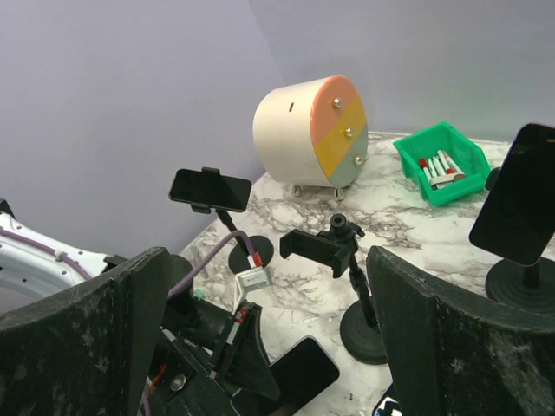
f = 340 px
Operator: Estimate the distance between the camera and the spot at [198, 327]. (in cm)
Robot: 44.8 centimeters
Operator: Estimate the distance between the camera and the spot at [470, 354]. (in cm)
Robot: 6.7 centimeters
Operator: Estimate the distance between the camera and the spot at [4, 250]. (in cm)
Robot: 44.1 centimeters
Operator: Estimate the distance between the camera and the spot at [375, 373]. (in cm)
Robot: 49.3 centimeters
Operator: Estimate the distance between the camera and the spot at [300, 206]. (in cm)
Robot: 85.3 centimeters
